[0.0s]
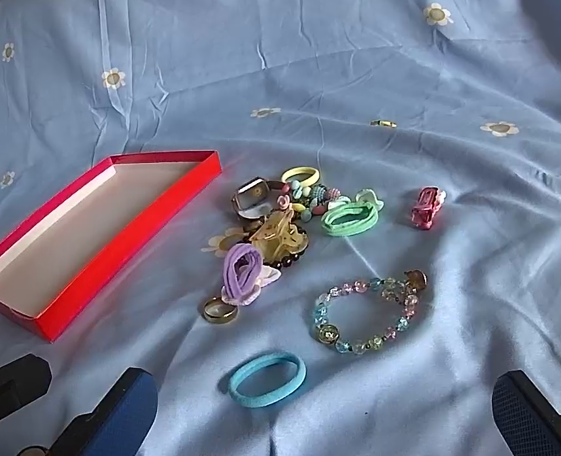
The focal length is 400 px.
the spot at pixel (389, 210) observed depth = 322 mm
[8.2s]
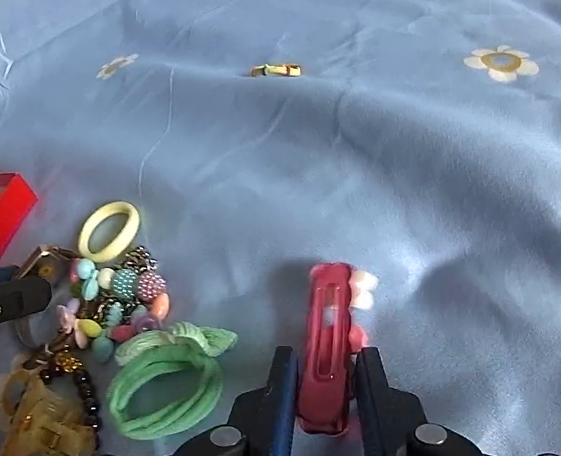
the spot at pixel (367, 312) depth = 132 mm
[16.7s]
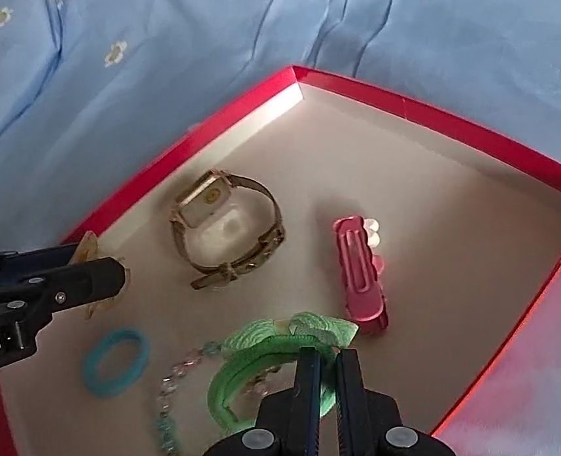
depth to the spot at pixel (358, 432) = 78 mm
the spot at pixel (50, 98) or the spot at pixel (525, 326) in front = the spot at pixel (525, 326)
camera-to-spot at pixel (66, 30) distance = 602 mm
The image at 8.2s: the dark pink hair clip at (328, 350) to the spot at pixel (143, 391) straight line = 69 mm
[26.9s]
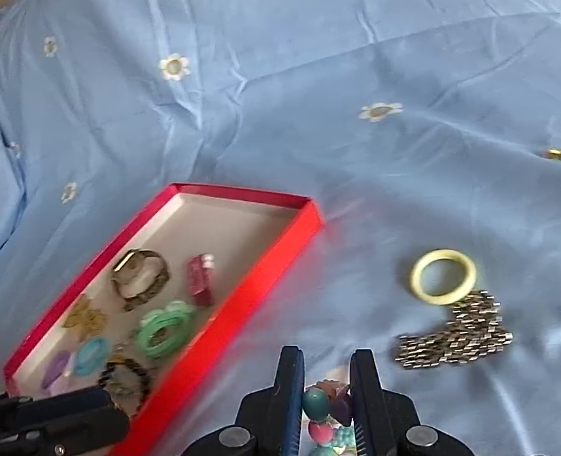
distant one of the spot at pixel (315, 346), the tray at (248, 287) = the tray at (248, 287)
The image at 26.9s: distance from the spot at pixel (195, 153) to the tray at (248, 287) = 334 mm
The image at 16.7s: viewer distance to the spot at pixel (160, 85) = 401 mm
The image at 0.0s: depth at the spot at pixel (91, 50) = 673 mm
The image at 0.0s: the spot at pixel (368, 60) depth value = 593 mm
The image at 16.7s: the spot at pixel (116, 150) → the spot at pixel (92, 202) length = 89 mm
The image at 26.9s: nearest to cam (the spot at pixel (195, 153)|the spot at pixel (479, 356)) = the spot at pixel (479, 356)
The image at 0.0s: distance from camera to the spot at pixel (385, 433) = 168 mm
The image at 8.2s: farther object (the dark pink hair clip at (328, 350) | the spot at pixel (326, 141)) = the spot at pixel (326, 141)
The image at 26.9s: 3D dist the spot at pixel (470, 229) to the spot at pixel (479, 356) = 87 mm
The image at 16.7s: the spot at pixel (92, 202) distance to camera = 267 mm
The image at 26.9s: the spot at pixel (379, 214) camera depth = 289 mm
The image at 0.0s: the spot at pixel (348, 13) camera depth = 614 mm
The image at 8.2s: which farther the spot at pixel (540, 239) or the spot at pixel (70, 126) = the spot at pixel (70, 126)
